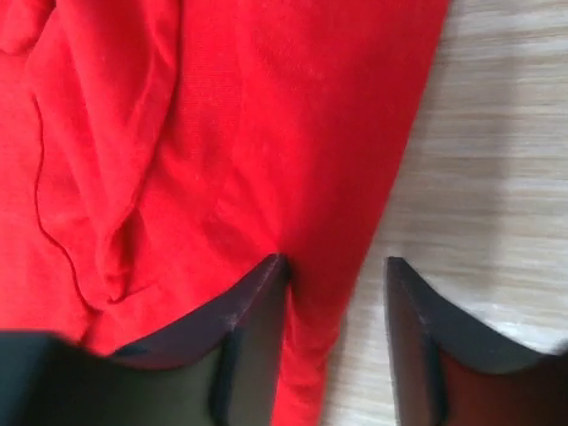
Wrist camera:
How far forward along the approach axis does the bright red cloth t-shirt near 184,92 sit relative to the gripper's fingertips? 54 mm.
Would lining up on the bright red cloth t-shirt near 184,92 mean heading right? Nope.
